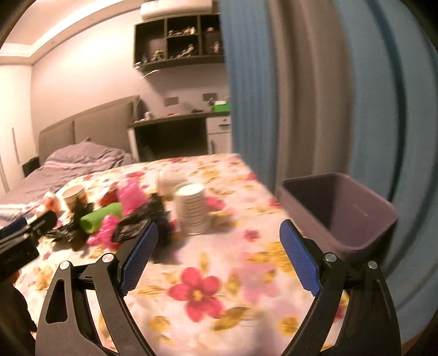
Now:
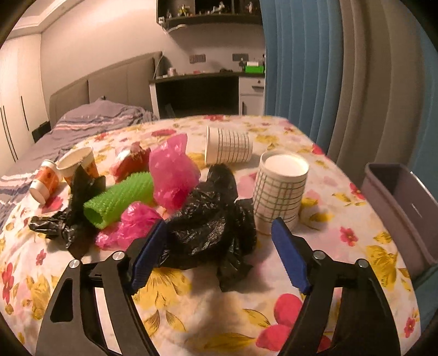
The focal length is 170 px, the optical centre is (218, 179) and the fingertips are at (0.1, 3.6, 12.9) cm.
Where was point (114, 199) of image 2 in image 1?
[99, 215]
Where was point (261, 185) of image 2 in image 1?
[174, 203]
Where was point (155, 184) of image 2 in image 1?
[122, 206]
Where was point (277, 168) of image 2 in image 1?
[182, 192]
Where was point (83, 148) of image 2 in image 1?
[77, 185]
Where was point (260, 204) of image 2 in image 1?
[177, 215]
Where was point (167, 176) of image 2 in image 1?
[129, 202]
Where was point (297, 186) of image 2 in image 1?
[193, 200]
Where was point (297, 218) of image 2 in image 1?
[208, 224]
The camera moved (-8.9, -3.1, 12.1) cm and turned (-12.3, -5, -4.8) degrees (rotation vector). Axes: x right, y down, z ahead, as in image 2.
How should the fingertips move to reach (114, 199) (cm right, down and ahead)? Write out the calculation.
Same point in image 1: (99, 215)
Lens distortion: too large to triangulate
Estimated depth ≈ 17.0 cm
Right of the camera ≈ -12.1 cm
Down from the camera ≈ 2.4 cm
Offset = (right, down, depth) - fingertips = (-12.1, 2.4, 17.0) - (0.1, 3.6, 12.9) = (-12.2, -1.2, 4.1) cm
Would closing now pinch that exact spot? no
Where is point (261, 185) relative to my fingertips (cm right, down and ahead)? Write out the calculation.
Same point in image 1: (174, 203)
Lens distortion: small
Without the rotation = (174, 203) rotated by (12.3, 5, 4.8) degrees = (189, 163)
Parallax in x = 189 - 261 = -72 px
Pixels from centre = 189 - 218 = -29 px
Depth = (focal length * move right - pixels from centre * move ahead) / parallax = (170 * (-8.9) - (-29) * 12.1) / (-72) = (-1513 - (-350.9)) / (-72) = -1162.1 / (-72) = 16.1 cm
Right of the camera = (x - centre x) * depth / focal length = (261 - 218) * 16.1 / 170 = 4.1 cm
Down from the camera = (y - centre y) * depth / focal length = (185 - 179) * 16.1 / 170 = 0.6 cm
Offset = (right, down, depth) - fingertips = (4.1, 0.6, 16.1) - (0.1, 3.6, 12.9) = (4.0, -3.0, 3.2) cm
Would closing now pinch that exact spot? no
